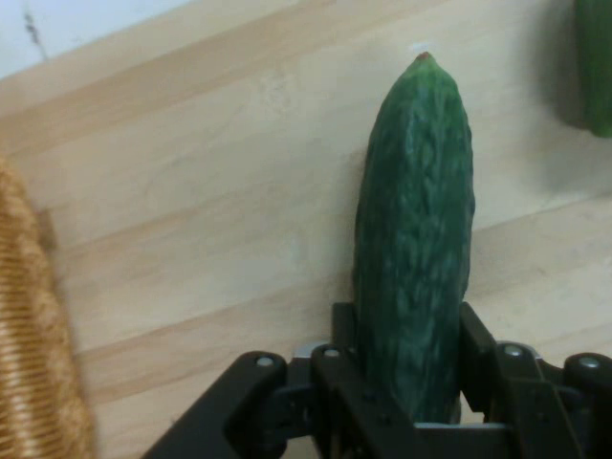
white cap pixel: no white cap in this image
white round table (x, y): no white round table visible
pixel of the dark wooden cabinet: dark wooden cabinet not found
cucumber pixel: (416, 248)
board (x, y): (191, 209)
